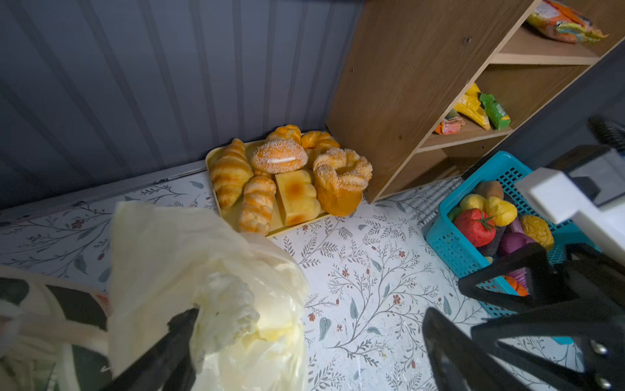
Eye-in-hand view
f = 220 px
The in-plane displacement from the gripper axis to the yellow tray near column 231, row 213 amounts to 150 millimetres left and 127 millimetres down.
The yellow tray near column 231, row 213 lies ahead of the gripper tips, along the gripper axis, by 297 millimetres.
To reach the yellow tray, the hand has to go left.
